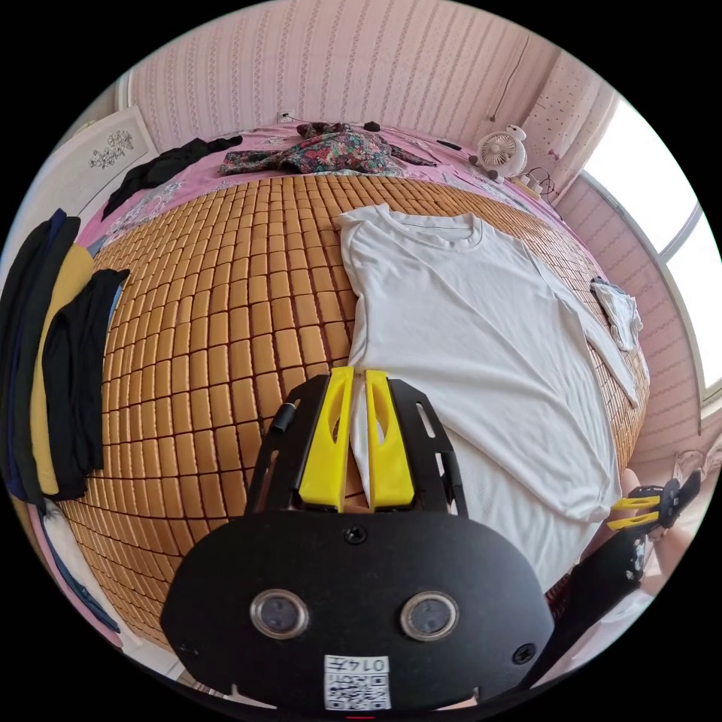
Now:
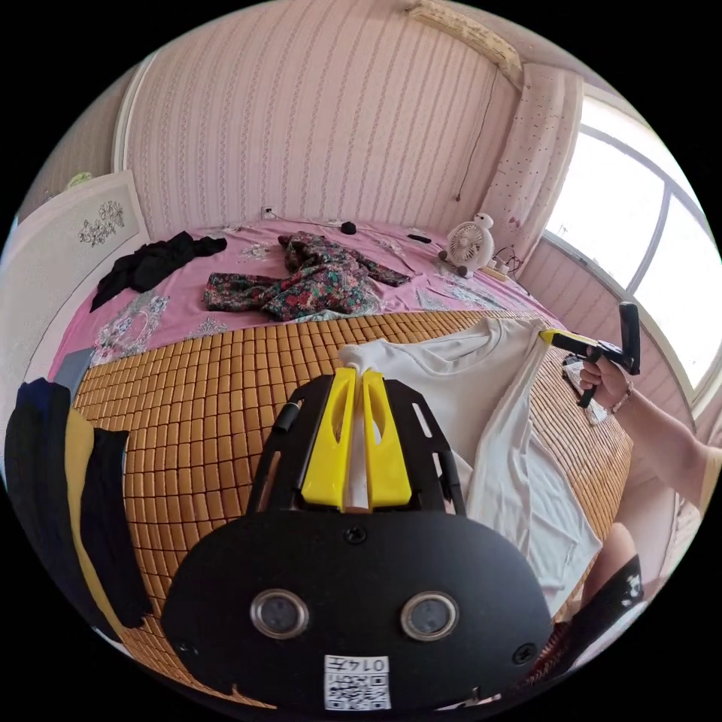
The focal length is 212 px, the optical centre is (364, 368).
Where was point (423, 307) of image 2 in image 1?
[449, 184]
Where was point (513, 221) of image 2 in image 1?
[552, 153]
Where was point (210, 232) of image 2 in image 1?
[224, 136]
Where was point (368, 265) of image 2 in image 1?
[392, 148]
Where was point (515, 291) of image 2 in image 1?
[548, 211]
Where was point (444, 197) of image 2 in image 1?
[478, 115]
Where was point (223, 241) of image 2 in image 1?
[238, 138]
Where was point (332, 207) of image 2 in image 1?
[353, 112]
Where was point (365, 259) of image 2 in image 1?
[389, 144]
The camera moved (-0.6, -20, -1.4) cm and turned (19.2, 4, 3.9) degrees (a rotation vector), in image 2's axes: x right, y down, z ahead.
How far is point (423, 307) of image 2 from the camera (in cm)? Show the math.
Match in image 1: (449, 184)
Lens distortion: too large to triangulate
Estimated depth ≈ 69.4 cm
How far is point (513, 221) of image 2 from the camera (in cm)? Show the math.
Match in image 1: (552, 153)
Lens distortion: too large to triangulate
Estimated depth ≈ 137.8 cm
